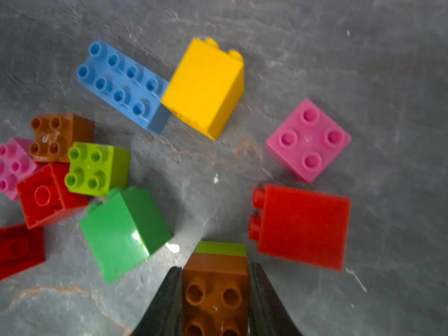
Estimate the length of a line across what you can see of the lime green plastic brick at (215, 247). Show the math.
True size ≈ 3.1 cm
Edges: (196, 246), (246, 250)
Apparent size = √((246 − 196)² + (250 − 246)²) = 50 px
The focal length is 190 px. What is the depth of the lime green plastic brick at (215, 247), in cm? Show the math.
Distance = focal length × true size ÷ apparent size = 190 × 3.1 ÷ 50 = 11.8 cm
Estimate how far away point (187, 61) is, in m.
0.103
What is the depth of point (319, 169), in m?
0.100
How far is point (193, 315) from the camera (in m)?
0.083
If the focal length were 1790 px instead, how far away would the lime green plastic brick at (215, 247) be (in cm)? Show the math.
Distance = focal length × true size ÷ apparent size = 1790 × 3.1 ÷ 50 = 111.0 cm
